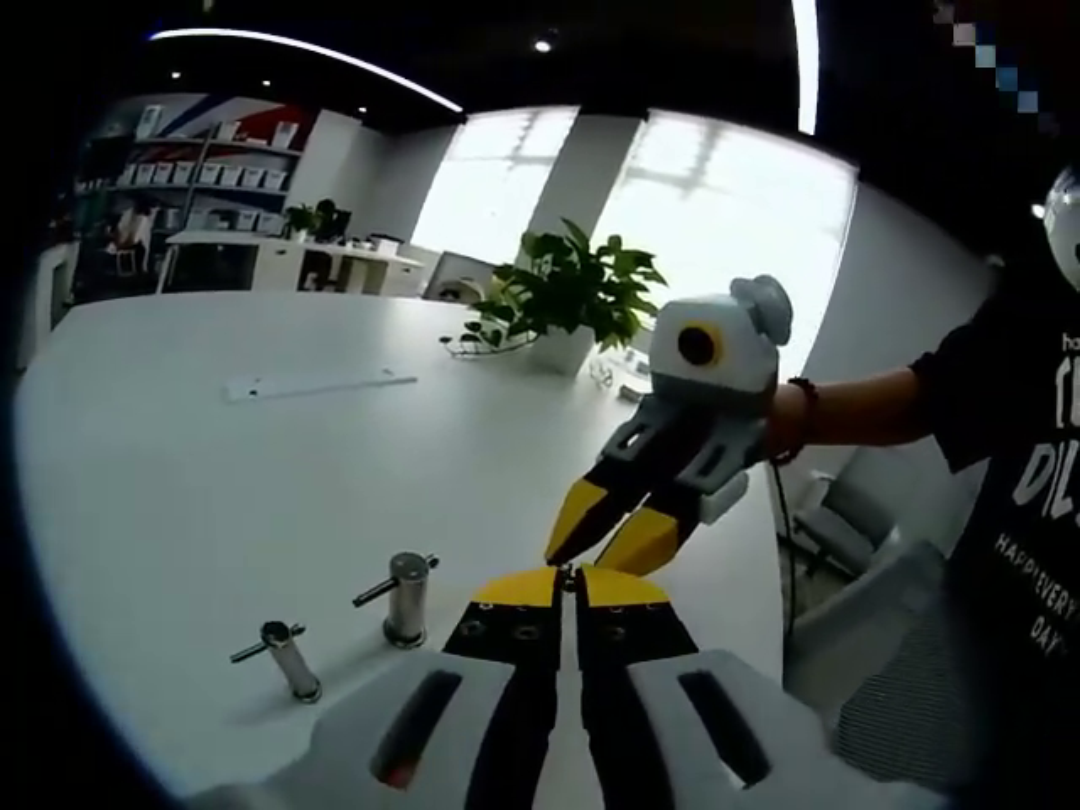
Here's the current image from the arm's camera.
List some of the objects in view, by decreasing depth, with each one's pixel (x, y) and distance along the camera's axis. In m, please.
1. green potted plant: [302, 220], 2.130 m
2. white desk: [277, 267], 1.840 m
3. gray chair: [847, 525], 1.499 m
4. green potted plant: [567, 297], 0.752 m

